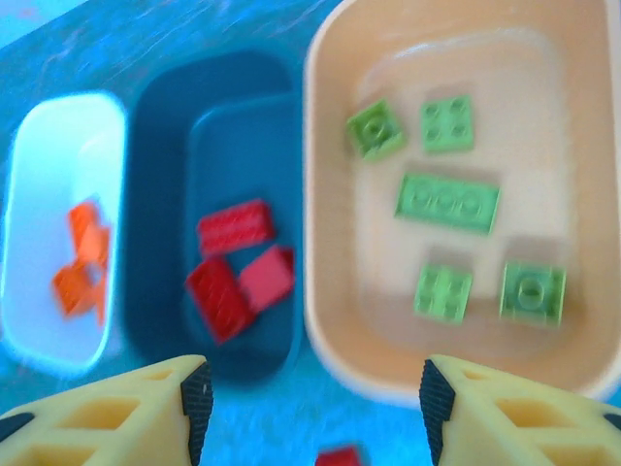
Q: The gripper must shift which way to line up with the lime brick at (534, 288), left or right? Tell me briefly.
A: That's right.
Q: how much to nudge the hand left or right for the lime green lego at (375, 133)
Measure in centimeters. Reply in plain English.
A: Roughly 4.3 cm to the right for the lime green lego at (375, 133).
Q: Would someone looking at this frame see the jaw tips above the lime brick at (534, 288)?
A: No.
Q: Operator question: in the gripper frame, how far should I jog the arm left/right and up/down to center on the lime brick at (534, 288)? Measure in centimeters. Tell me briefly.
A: It's 12.8 cm to the right and 5.5 cm down.
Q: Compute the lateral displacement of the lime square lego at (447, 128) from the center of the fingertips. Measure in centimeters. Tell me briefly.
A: Around 8.6 cm to the right.
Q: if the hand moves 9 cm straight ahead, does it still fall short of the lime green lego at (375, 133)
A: yes
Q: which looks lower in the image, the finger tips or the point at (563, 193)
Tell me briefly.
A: The finger tips are lower in the image.
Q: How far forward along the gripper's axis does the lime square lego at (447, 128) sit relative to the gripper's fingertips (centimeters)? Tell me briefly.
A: Close to 18.2 cm.
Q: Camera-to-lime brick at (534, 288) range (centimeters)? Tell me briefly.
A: I'd estimate 22.0 cm.
